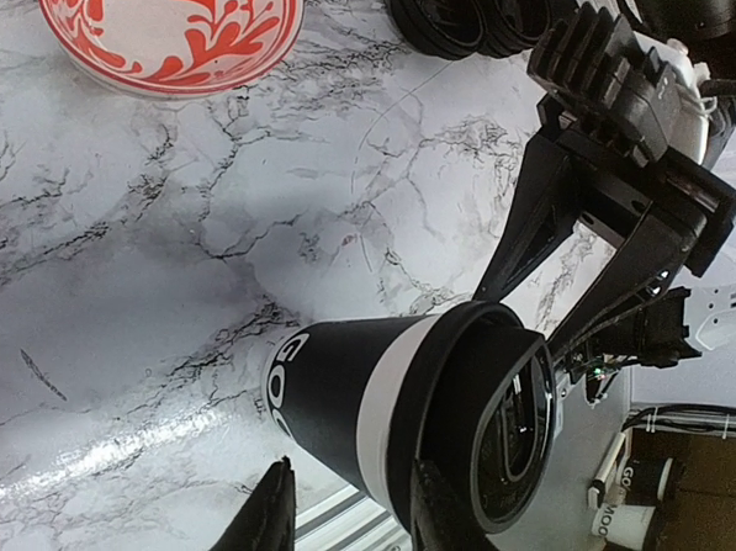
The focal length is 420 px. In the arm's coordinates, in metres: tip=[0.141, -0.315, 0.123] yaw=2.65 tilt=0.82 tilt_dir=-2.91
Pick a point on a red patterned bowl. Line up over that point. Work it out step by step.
Red patterned bowl: pixel (159, 27)
Where the gripper would land: (202, 391)
Gap right in the image ≈ -0.034 m
Gap up in the image ≈ 0.172 m
Image right, in the arm's axes = (cos(yaw), sin(yaw)) = (cos(2.65), sin(2.65)) = (-0.882, 0.472)
Image up, in the arm's axes = (-sin(yaw), cos(yaw)) = (-0.472, -0.882)
Move = gap right * image right + gap up * image up = -0.034 * (-0.882, 0.472) + 0.172 * (-0.472, -0.882) = (-0.051, -0.168) m
Target = tip + move = (0.141, -0.315) + (-0.051, -0.168) = (0.090, -0.483) m
Distance to move = sqrt((-0.051)^2 + (-0.168)^2) = 0.176 m
Already lined up (within 0.02 m)? 0.176 >= 0.02, so no
